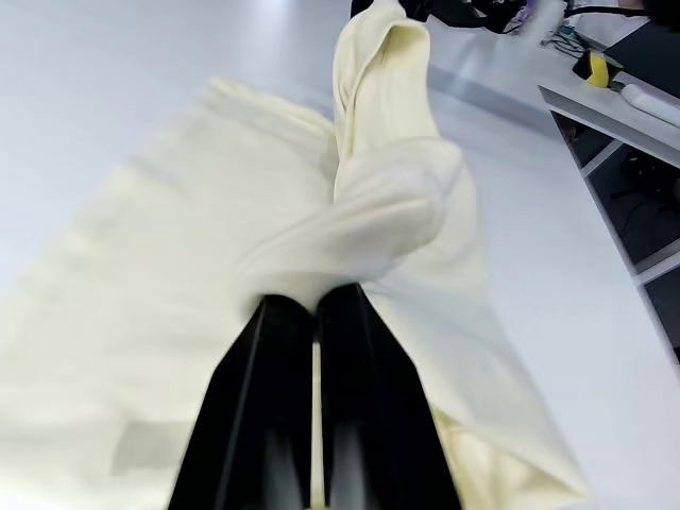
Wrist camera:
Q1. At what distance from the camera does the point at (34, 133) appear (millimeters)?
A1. Approx. 213 millimeters

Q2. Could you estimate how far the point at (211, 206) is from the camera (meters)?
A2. Approx. 0.215 meters

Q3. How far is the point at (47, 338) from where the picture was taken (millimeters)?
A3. Approx. 144 millimeters

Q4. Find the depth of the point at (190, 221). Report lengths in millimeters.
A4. Approx. 204 millimeters

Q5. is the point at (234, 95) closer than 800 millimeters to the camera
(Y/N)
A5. Y

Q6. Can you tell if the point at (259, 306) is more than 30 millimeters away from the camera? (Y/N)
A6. Y

